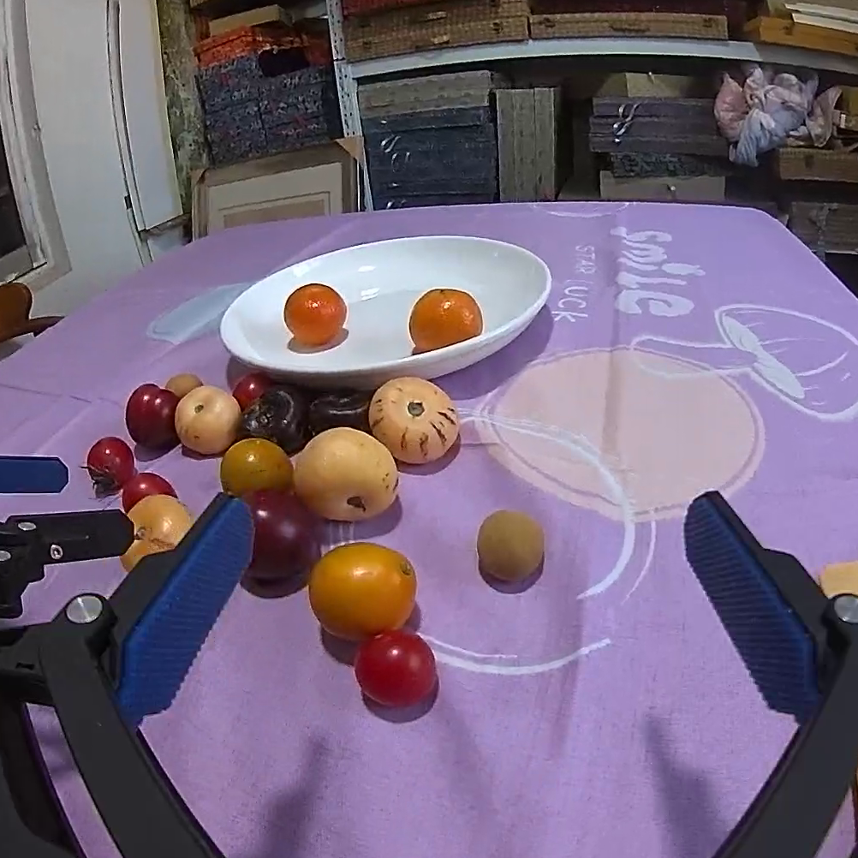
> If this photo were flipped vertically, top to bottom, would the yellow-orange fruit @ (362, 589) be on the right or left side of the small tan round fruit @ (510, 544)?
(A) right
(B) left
(B)
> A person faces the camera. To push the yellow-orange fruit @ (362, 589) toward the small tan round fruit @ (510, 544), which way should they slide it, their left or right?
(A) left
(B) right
(A)
